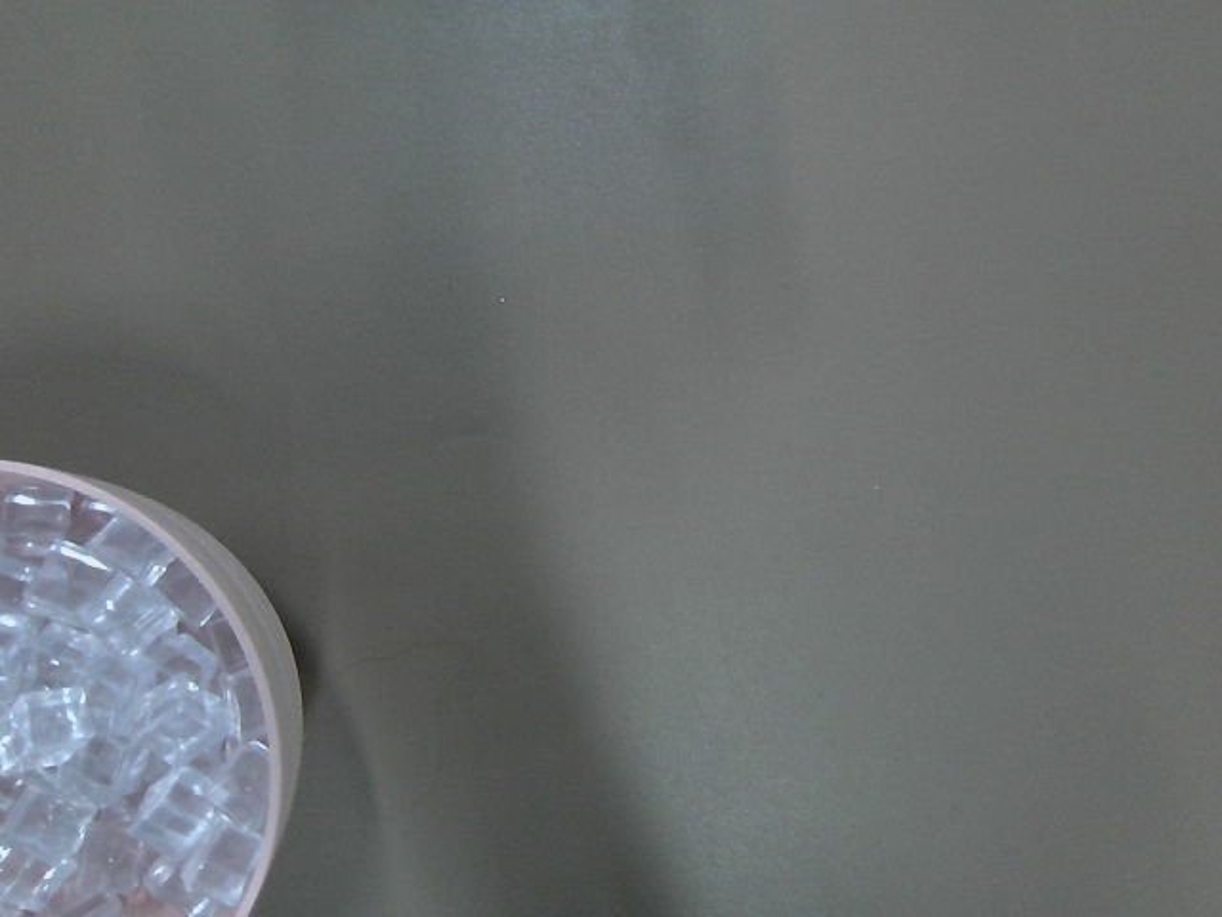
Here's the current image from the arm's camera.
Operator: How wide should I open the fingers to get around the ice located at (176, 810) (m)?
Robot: Best guess: 0.025m.
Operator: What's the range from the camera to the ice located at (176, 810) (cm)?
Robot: I'd estimate 32.2cm.
